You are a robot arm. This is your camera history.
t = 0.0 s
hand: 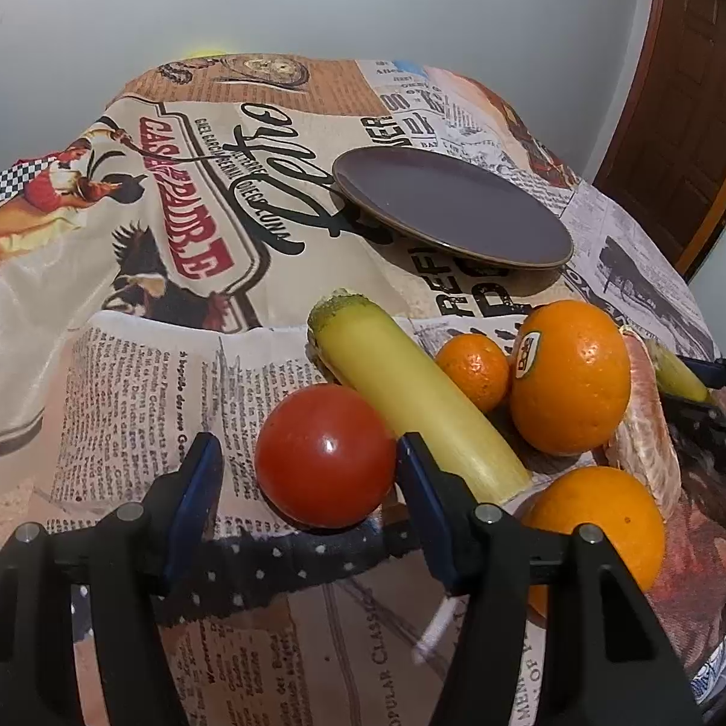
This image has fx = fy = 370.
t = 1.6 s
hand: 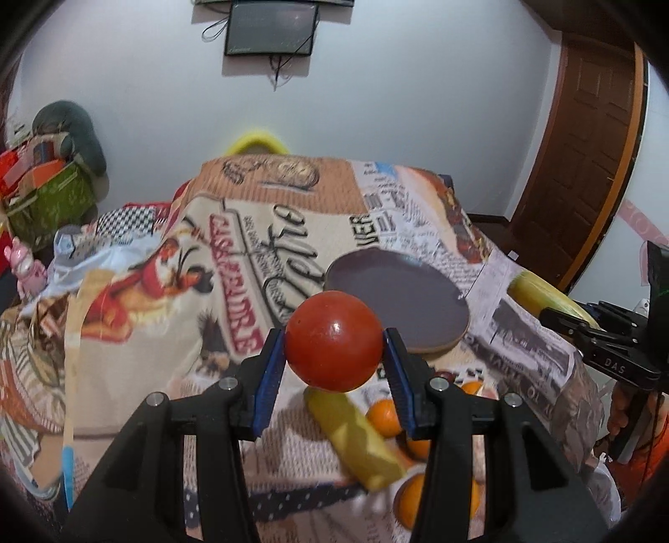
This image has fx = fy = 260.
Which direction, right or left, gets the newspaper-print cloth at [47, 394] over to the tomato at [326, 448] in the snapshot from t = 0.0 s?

Right.

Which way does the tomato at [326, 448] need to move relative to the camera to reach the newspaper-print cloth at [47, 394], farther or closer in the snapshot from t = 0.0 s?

Farther.

